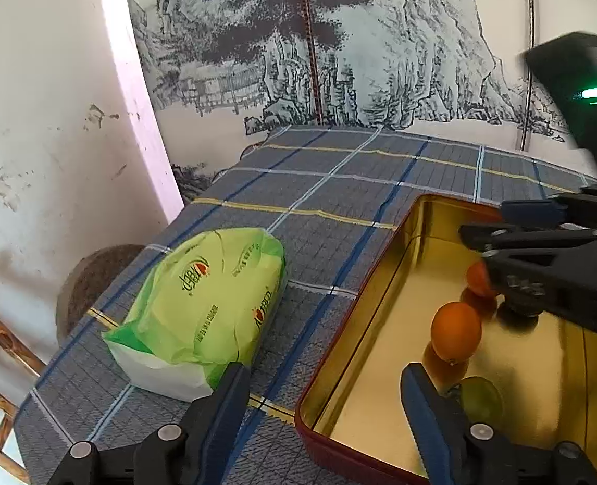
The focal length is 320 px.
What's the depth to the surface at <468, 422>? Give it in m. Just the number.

0.068

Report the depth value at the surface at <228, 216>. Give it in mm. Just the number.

396

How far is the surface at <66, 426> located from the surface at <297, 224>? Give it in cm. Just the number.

30.7

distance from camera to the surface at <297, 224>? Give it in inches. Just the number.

14.0

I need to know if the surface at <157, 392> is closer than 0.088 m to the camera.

No.

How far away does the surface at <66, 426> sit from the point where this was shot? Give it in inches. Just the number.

7.0

